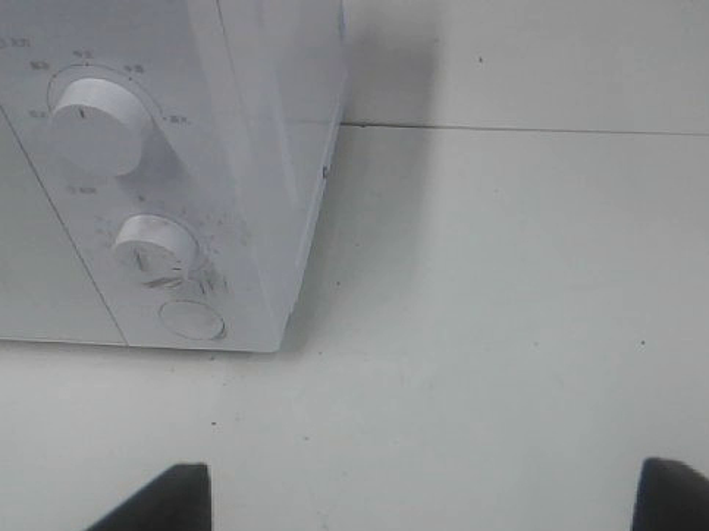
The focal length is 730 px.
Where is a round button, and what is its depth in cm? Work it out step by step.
Pixel: (102, 125)
Endpoints: (80, 167), (120, 87)
Apparent span = sqrt((120 - 80)^2 + (167 - 87)^2) = 89 px
True span: about 3.9 cm
Depth = focal length * true span / apparent span = 730 * 3.9 / 89 = 32.0 cm
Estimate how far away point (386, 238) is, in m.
0.526
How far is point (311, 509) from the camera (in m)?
0.394
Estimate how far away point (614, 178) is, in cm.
56.5
